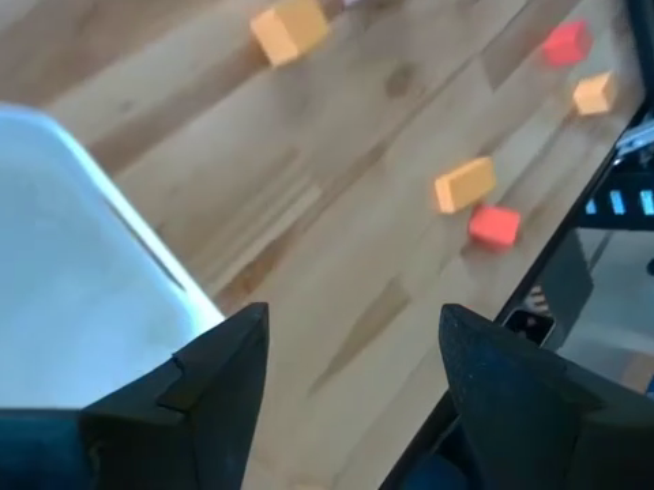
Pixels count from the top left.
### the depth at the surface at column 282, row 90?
Close to 284 mm.

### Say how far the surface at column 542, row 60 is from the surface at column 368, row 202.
Looks like 274 mm.

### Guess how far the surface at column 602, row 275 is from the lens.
2202 mm.

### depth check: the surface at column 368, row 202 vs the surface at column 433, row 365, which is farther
The surface at column 433, row 365.

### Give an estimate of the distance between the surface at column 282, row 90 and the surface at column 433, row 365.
About 269 mm, straight-line.

